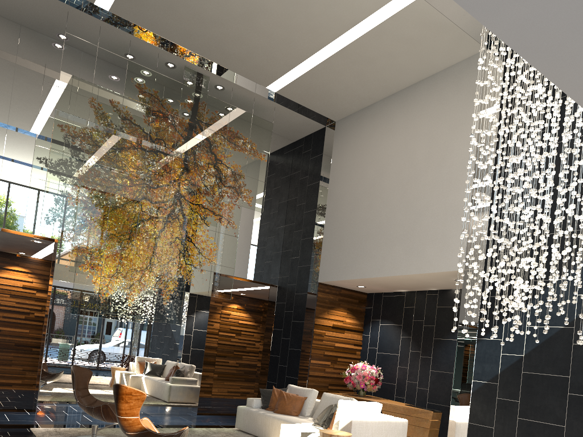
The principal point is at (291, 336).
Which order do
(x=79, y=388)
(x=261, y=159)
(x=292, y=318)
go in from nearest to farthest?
(x=79, y=388)
(x=261, y=159)
(x=292, y=318)

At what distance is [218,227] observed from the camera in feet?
28.2

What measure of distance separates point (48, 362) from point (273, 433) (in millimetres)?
3845

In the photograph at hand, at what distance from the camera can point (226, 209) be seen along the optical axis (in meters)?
8.67

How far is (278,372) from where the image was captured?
10.1 meters

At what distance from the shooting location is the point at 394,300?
31.1 feet

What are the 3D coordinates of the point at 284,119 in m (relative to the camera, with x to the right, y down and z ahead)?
(-0.13, -4.26, 9.64)

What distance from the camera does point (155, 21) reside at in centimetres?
710

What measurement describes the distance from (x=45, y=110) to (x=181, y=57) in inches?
91.2

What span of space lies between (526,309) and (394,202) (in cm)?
391

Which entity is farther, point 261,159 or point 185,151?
point 261,159

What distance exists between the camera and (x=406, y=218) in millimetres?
7730

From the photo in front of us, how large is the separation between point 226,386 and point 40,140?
24.1ft

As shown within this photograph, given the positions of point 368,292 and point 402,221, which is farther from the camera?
point 368,292

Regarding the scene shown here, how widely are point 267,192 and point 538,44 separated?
850cm

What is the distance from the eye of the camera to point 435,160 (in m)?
7.39

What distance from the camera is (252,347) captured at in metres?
13.6

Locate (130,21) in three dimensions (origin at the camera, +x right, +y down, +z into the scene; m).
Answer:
(-2.34, -4.59, 7.15)

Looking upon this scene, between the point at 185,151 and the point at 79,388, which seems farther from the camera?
the point at 185,151

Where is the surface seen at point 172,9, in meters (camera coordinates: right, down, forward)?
(-1.64, -4.52, 6.79)

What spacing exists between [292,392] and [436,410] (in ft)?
7.57

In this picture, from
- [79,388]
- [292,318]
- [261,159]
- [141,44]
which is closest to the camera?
[79,388]

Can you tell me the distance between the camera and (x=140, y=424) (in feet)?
15.3
